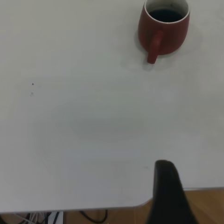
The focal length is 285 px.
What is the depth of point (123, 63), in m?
0.57
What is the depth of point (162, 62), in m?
0.57
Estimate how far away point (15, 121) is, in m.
0.52
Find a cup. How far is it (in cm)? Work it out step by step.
Position in the image: (164, 30)
Edge pixels: (137, 32), (187, 32)
Span in the image = 187 − 137 = 50 px
Physical span ≈ 9.4 cm
Depth = focal length × physical span ÷ span in the image = 285 × 9.4 ÷ 50 = 53.6 cm
